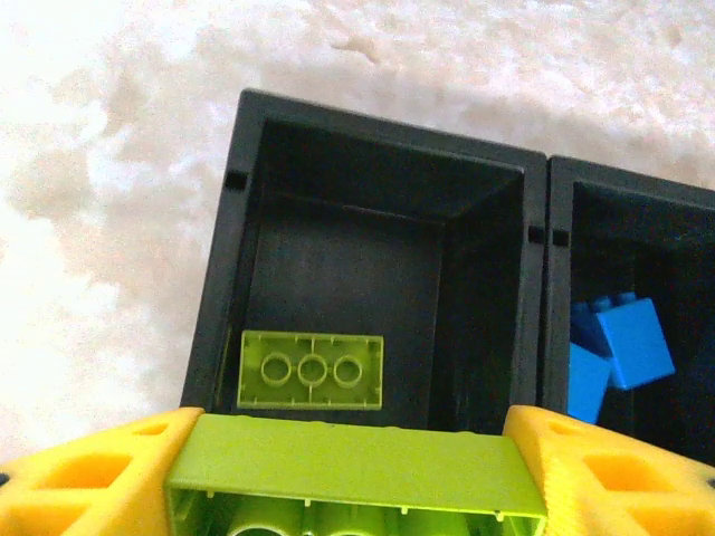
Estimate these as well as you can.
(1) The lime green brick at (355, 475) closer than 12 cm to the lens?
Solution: Yes.
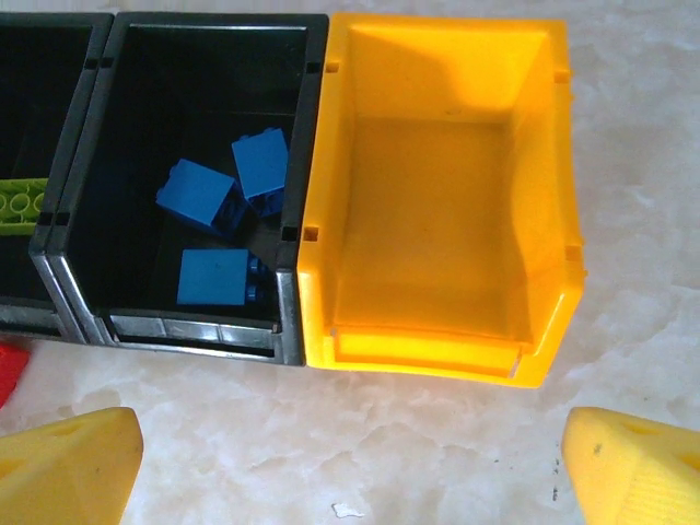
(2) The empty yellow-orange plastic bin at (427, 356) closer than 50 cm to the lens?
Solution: Yes.
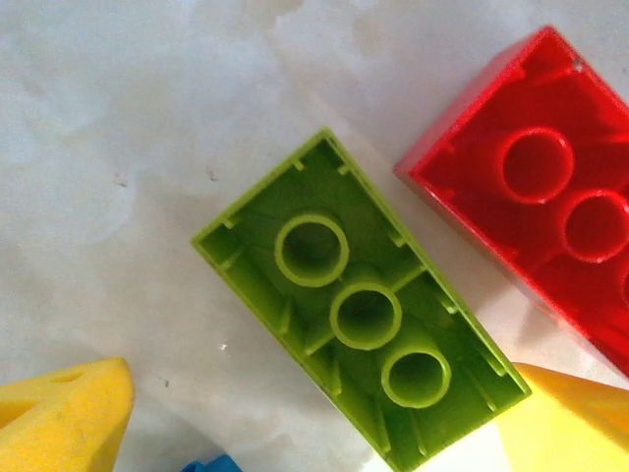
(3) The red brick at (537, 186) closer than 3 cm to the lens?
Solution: No.
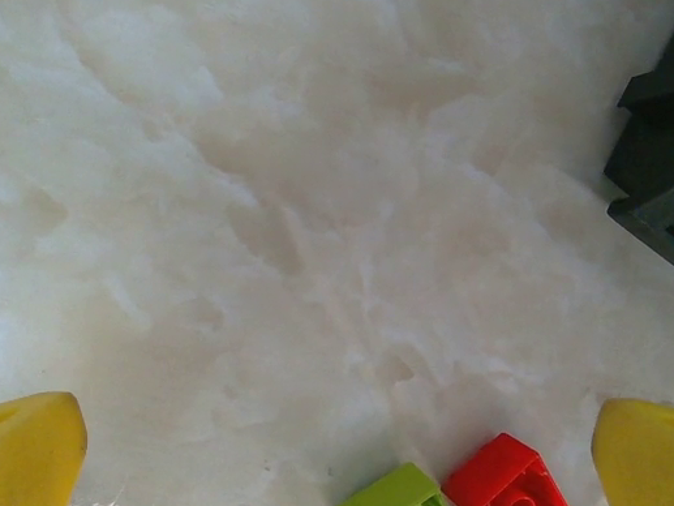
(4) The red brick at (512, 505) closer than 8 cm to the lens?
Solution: No.
